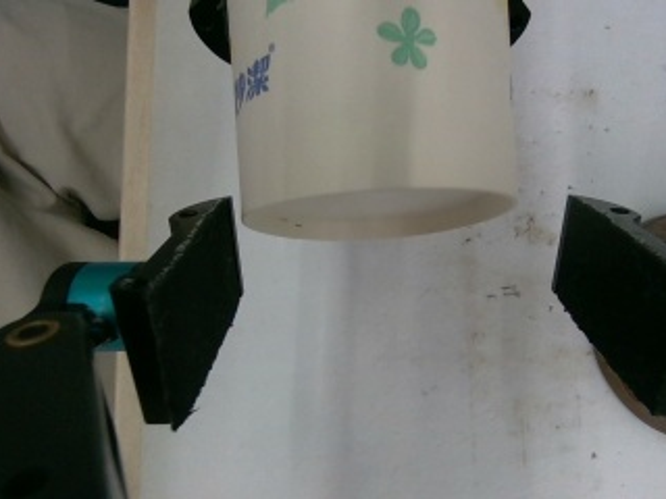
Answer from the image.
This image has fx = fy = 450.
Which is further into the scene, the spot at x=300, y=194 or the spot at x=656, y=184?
spot at x=656, y=184
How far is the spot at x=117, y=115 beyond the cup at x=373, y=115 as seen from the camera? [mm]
271
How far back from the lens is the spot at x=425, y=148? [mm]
67
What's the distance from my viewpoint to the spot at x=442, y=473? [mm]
195
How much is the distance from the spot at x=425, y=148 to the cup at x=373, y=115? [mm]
9
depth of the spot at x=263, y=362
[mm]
198
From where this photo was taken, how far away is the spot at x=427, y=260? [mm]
205
